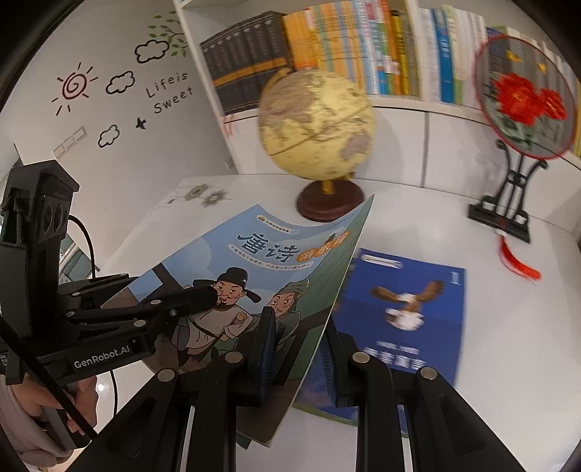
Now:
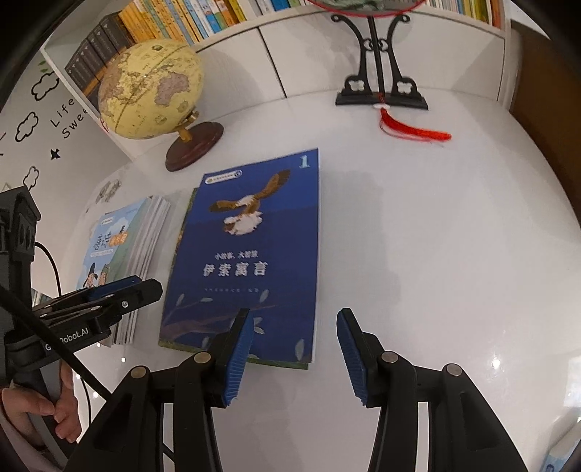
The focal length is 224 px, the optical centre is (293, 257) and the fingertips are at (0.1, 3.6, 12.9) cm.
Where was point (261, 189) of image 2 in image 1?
[421, 292]
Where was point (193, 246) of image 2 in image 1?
[351, 323]
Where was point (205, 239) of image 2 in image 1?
[365, 321]
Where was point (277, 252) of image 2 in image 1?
[430, 355]
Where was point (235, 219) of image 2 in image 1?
[397, 312]
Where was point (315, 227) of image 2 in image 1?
[458, 341]
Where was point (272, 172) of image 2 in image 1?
[427, 277]
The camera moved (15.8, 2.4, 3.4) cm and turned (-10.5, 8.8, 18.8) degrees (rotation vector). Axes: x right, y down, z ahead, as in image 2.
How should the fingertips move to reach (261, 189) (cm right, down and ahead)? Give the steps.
Match in image 1: (421, 292)
Lens distortion: too large to triangulate
Estimated depth ≈ 24.2 cm
Right of the camera ≈ -3.6 cm
Down from the camera ≈ -7.6 cm
From the fingertips = (right, down, depth) - fingertips = (-3.6, -7.6, 24.2) - (0.1, 3.6, 12.9) = (-3.7, -11.2, 11.3) cm
Between the fingers? no
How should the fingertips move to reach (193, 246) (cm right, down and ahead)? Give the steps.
Match in image 1: (351, 323)
Lens distortion: too large to triangulate
Estimated depth ≈ 23.6 cm
Right of the camera ≈ -11.3 cm
Down from the camera ≈ -1.3 cm
From the fingertips = (right, down, depth) - fingertips = (-11.3, -1.3, 23.6) - (0.1, 3.6, 12.9) = (-11.4, -4.9, 10.7) cm
Between the fingers? no
